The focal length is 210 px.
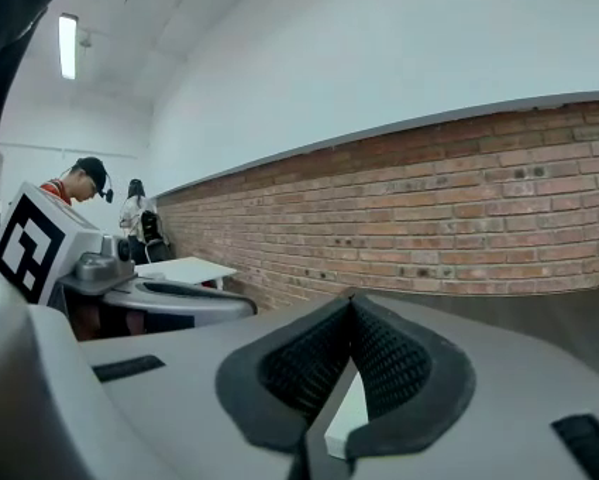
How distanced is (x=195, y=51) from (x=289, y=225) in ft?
8.66

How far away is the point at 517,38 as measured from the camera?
9.55 inches

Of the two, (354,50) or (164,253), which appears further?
(164,253)

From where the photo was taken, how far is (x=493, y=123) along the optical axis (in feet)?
1.54

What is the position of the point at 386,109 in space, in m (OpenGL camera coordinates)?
(0.303, 0.467, -0.625)

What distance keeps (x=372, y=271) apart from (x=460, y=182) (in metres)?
0.53

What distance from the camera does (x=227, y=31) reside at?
141.1cm

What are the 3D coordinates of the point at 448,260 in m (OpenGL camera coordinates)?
(0.553, -0.104, -0.692)

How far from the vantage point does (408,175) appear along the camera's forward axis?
29.22 inches

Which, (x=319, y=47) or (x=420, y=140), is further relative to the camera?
(x=319, y=47)

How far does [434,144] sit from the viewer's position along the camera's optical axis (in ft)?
2.10

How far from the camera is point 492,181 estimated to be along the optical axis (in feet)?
1.73

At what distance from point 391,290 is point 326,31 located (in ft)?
4.21

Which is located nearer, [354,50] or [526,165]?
[526,165]

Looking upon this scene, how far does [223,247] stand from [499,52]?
208.2 cm

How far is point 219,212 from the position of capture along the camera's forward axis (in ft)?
6.02

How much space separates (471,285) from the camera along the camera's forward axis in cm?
64.6
